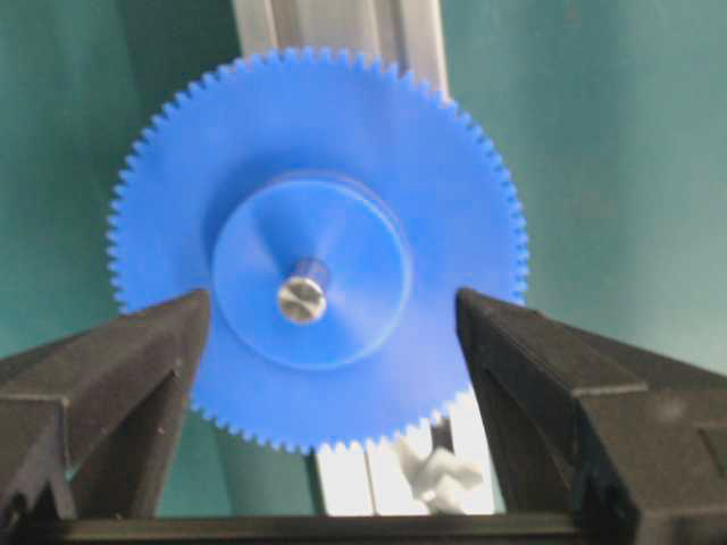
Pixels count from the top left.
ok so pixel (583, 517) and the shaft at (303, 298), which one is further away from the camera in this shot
the shaft at (303, 298)
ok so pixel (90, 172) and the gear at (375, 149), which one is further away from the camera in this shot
pixel (90, 172)
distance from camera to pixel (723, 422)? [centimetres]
approx. 8.9 centimetres
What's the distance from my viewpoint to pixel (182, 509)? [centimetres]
approx. 30.2 centimetres
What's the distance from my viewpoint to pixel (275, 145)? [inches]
approx. 8.0 inches
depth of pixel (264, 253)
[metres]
approx. 0.202 metres
